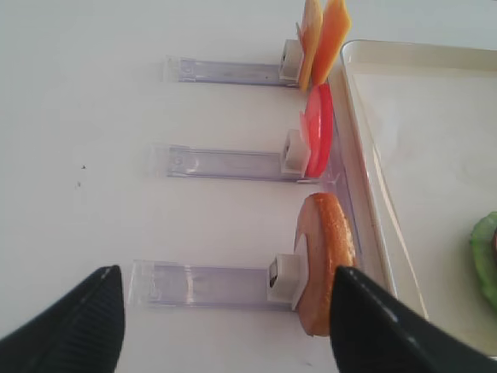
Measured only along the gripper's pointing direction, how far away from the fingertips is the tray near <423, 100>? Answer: about 372 millimetres
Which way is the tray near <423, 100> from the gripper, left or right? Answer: right
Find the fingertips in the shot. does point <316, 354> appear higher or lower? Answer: lower
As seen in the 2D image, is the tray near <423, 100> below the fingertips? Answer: no
